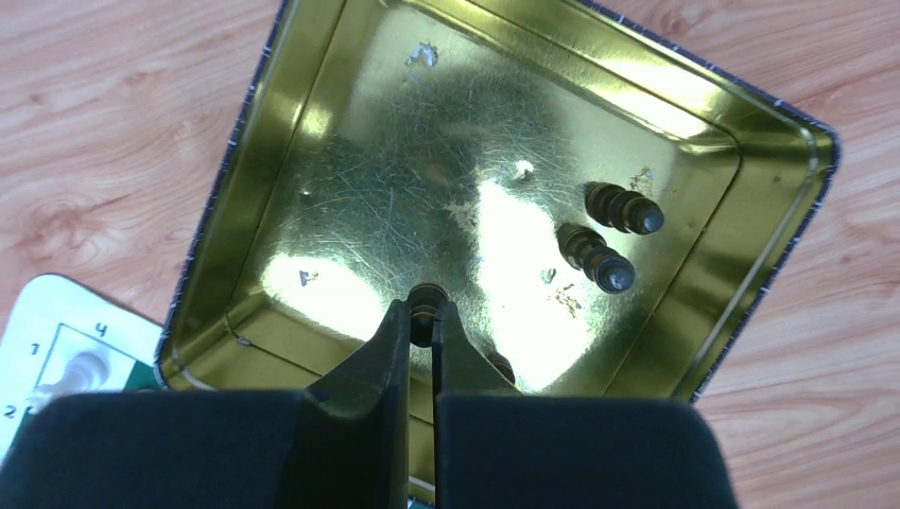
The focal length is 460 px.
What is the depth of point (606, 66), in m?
0.173
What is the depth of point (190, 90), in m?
0.187
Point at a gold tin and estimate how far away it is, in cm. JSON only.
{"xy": [438, 116], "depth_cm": 18.3}
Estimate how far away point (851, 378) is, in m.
0.204
